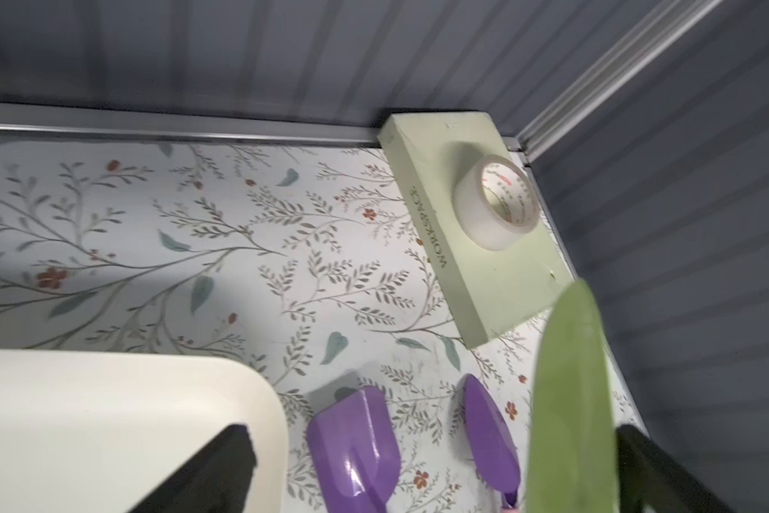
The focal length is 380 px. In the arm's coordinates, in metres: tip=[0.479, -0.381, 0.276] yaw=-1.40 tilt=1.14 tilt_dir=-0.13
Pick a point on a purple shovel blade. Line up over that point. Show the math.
Purple shovel blade: pixel (351, 436)
Spot straight below the gripper: (237, 477)
Error right in the image ≈ 0.076 m
Error up in the image ≈ 0.027 m
Image right, in the arm's axes = (cos(yaw), sin(yaw)) = (cos(-1.40), sin(-1.40)) = (0.170, -0.985)
Image up, in the arm's axes = (-sin(yaw), cos(yaw)) = (0.985, 0.170)
Move = error right × image right + error up × image up = 0.076 × (0.170, -0.985) + 0.027 × (0.985, 0.170) = (0.040, -0.070) m
Goal = tip + move = (0.479, -0.381) + (0.040, -0.070) = (0.519, -0.451) m
Length of the move = √(0.040² + (-0.070)²) = 0.081 m
Already lined up (within 0.02 m)? 0.081 ≥ 0.02, so no
